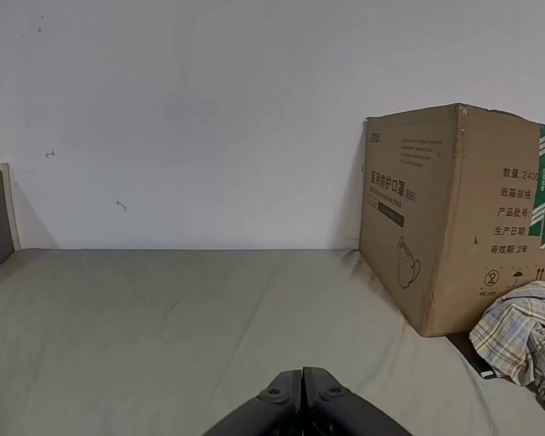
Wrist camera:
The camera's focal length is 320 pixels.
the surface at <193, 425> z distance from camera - 40cm
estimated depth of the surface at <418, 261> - 67cm
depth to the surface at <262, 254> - 113cm
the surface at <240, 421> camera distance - 7cm
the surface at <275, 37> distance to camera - 102cm
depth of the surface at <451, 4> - 95cm
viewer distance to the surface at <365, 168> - 112cm
